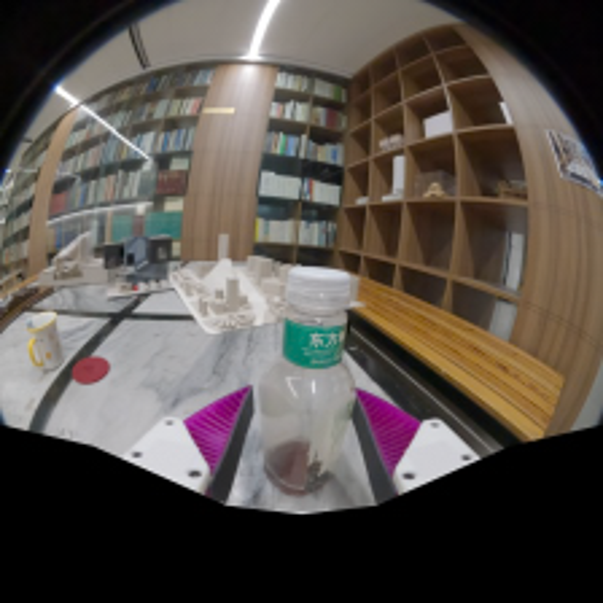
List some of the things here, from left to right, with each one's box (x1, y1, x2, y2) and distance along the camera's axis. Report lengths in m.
wooden shelf: [361, 256, 396, 285]; 2.301 m
wooden shelf: [363, 205, 401, 261]; 2.163 m
wooden shelf: [398, 267, 447, 307]; 2.047 m
wooden shelf: [401, 202, 455, 272]; 1.717 m
wooden shelf: [452, 283, 517, 342]; 1.503 m

